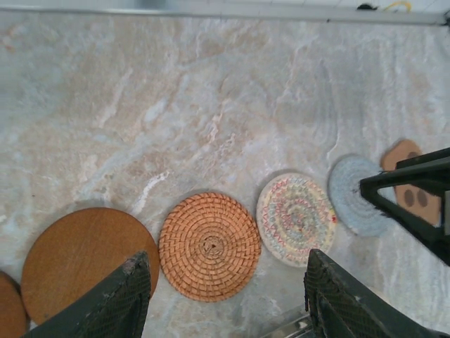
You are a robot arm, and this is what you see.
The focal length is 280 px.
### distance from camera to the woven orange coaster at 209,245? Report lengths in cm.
28.0 cm

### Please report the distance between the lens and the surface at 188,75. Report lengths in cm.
32.7 cm

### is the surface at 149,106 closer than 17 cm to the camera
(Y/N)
N

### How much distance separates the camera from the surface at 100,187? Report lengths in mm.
265 mm

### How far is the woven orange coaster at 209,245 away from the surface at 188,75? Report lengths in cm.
19.6 cm

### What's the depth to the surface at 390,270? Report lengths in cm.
35.0 cm

